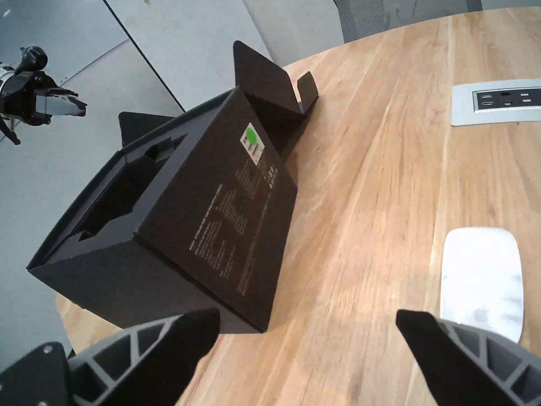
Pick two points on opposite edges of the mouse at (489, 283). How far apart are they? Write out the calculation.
Real size ≈ 5.8 cm
Opposite edges: (441, 281), (523, 286)
Size in pixels = √((523 − 441)² + (286 − 281)²) = 82 px
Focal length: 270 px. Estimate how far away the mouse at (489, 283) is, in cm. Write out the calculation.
Depth = focal length × real size ÷ size in pixels = 270 × 5.8 ÷ 82 = 19.1 cm
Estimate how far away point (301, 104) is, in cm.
46.9
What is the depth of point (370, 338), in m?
0.21
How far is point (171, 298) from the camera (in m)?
0.22
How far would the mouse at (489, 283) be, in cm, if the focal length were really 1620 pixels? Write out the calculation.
Depth = focal length × real size ÷ size in pixels = 1620 × 5.8 ÷ 82 = 114.6 cm
